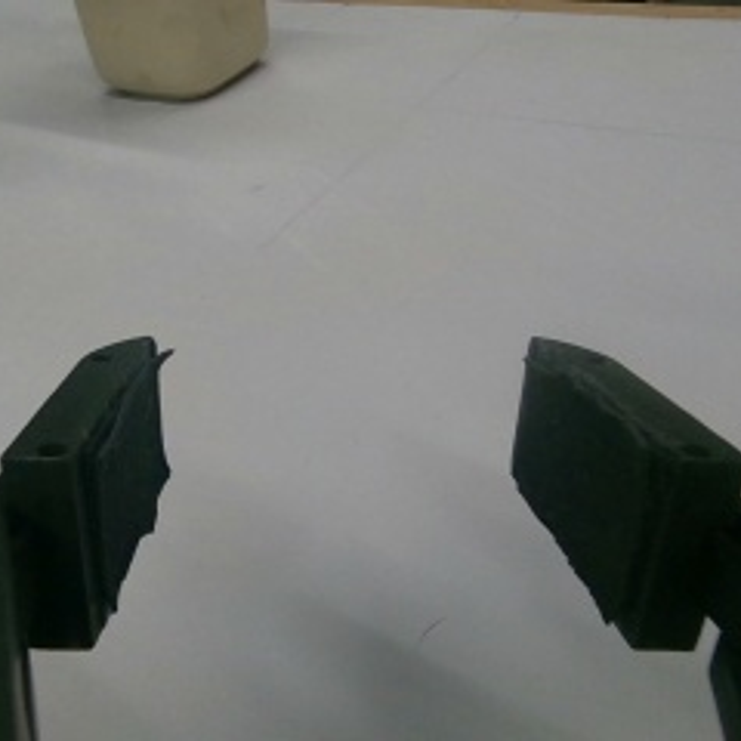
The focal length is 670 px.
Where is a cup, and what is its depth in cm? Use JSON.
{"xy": [174, 41], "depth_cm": 32.4}
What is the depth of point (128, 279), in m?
0.233
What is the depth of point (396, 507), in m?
0.152
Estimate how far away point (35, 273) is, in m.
0.243
